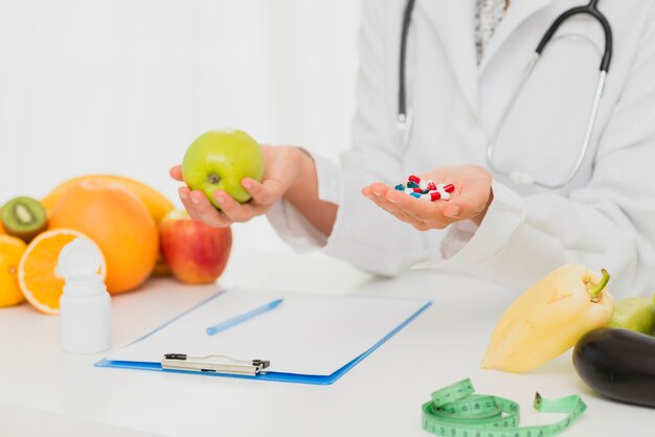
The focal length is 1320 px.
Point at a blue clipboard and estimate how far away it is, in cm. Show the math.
Position in the image: (262, 375)
Edge pixels: (95, 363), (431, 303)
Apparent size = √((431 - 95)² + (363 - 303)²) = 341 px
True size ≈ 33.3 cm
Distance from the camera = focal length × true size / apparent size = 1320 × 33.3 / 341 = 128.9 cm
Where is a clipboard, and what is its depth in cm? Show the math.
Position in the image: (271, 337)
Edge pixels: (95, 365), (431, 302)
Apparent size = √((431 - 95)² + (365 - 302)²) = 342 px
True size ≈ 36.5 cm
Distance from the camera = focal length × true size / apparent size = 1320 × 36.5 / 342 = 140.9 cm
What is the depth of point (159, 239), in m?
1.690
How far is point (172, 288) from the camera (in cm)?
168.1
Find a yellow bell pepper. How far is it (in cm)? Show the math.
Position in the image: (549, 319)
Edge pixels: (482, 367), (608, 275)
Apparent size = √((608 - 482)² + (367 - 275)²) = 156 px
True size ≈ 15.2 cm
Distance from the camera = focal length × true size / apparent size = 1320 × 15.2 / 156 = 128.6 cm
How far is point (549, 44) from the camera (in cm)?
173.8
